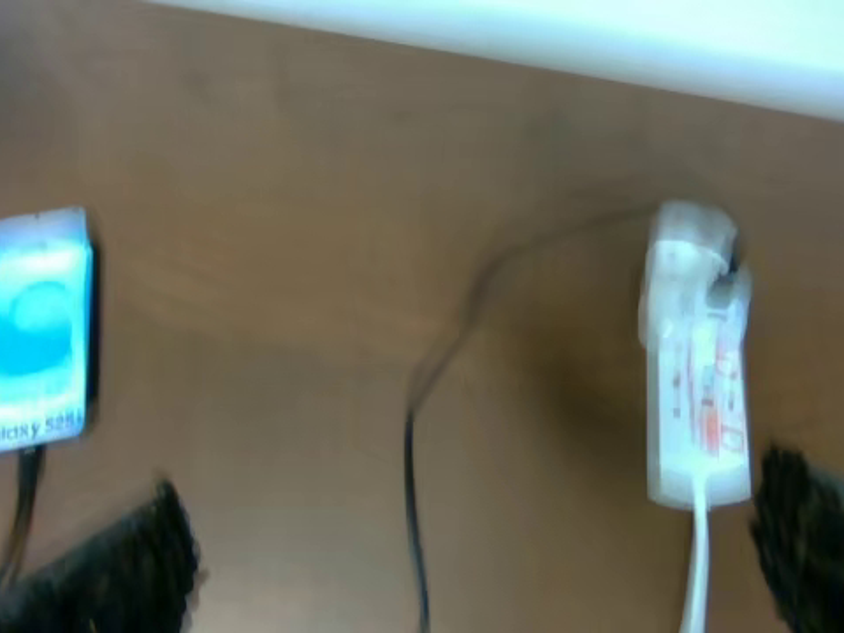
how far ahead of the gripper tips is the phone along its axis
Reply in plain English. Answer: Something like 28.3 cm.
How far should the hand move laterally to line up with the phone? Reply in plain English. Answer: From here, 29.5 cm left.
